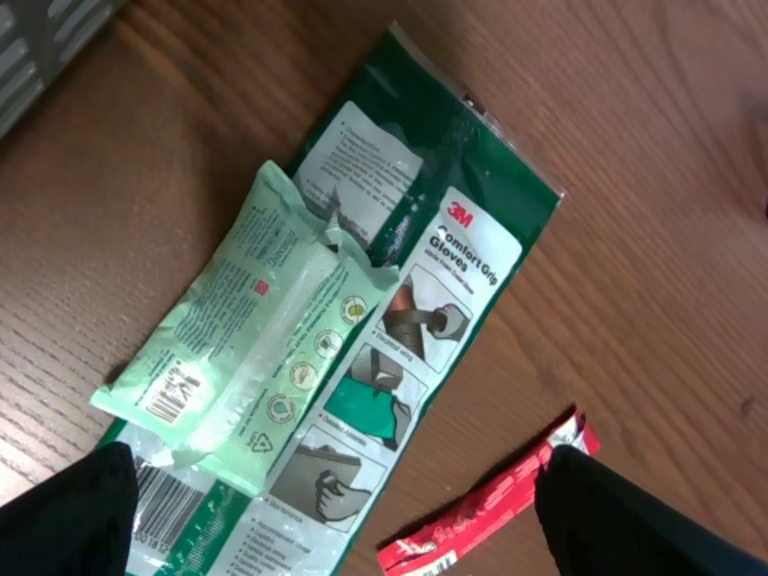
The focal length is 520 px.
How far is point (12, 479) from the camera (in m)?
0.226
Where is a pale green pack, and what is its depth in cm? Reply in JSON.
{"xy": [220, 381], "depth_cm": 21.9}
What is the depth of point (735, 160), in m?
0.359
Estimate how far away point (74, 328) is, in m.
0.230
